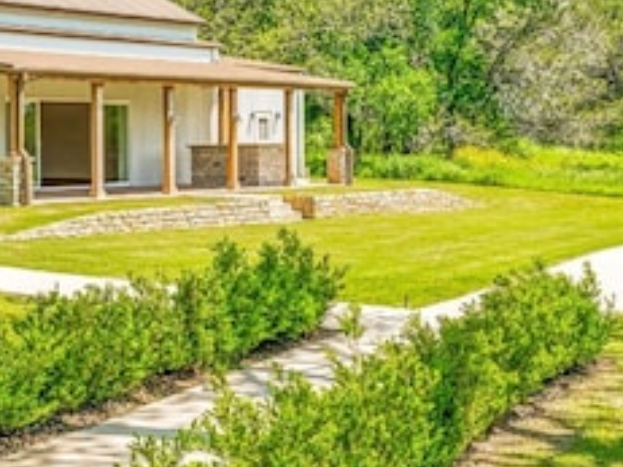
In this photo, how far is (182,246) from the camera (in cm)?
1520

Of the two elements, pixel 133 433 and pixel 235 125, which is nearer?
pixel 133 433

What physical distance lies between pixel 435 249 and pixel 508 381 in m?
9.13

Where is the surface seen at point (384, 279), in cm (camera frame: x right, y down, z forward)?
(80, 50, 1235)

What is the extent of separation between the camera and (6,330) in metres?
6.02

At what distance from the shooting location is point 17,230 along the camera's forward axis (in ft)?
51.6

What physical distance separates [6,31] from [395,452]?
19.7 m

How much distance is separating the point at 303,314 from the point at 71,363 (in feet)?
9.20

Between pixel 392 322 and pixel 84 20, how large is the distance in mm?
17929

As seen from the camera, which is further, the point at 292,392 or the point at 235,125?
the point at 235,125

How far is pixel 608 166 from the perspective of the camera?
36918 millimetres

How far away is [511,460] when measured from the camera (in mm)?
5993

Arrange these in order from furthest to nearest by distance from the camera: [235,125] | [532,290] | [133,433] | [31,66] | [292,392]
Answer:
[235,125] → [31,66] → [532,290] → [133,433] → [292,392]

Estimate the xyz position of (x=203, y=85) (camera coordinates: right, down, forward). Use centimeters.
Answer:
(-235, -323, 2308)

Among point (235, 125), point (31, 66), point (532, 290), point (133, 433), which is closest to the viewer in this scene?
point (133, 433)

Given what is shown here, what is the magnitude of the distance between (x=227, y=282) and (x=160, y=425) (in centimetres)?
208

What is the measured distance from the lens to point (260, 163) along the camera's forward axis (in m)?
26.0

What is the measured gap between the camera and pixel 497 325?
6725 millimetres

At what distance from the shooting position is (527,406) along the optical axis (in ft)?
23.2

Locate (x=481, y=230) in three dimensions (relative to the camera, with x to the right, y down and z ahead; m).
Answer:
(2.86, -0.08, 18.87)

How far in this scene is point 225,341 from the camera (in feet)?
25.0

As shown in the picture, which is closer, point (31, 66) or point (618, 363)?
point (618, 363)

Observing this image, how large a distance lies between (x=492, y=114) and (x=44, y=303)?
122 feet
